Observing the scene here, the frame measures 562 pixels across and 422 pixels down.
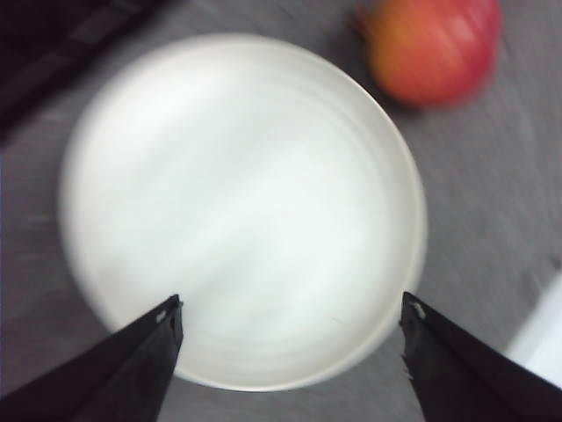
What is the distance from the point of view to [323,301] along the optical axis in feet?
0.817

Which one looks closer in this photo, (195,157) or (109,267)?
(109,267)

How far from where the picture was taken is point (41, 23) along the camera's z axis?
0.774ft

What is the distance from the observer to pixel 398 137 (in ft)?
0.891

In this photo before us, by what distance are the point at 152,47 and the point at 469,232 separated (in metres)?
0.251

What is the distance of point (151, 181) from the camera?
24.8cm

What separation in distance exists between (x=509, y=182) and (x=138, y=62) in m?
0.271

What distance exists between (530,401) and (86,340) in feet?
0.755

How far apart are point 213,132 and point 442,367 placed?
206 mm

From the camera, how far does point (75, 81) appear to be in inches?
10.18

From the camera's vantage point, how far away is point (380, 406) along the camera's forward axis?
247 mm

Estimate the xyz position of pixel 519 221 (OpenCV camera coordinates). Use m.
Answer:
(0.159, 0.008, 0.282)

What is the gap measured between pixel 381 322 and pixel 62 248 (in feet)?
0.650

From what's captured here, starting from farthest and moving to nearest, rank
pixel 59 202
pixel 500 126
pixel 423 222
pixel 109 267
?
pixel 500 126 → pixel 423 222 → pixel 59 202 → pixel 109 267

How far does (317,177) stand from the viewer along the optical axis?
265mm

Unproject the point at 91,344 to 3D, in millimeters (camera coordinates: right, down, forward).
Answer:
(-116, 77, 231)

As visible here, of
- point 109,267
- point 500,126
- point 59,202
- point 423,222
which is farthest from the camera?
point 500,126

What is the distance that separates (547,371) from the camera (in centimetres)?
26.2

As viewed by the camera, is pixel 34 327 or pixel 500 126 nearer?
pixel 34 327

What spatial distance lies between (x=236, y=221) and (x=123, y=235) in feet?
0.218

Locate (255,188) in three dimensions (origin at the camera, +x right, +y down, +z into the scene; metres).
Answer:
(-0.024, -0.014, 0.258)

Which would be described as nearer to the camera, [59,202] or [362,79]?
[59,202]

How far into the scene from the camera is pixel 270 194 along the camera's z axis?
258 mm
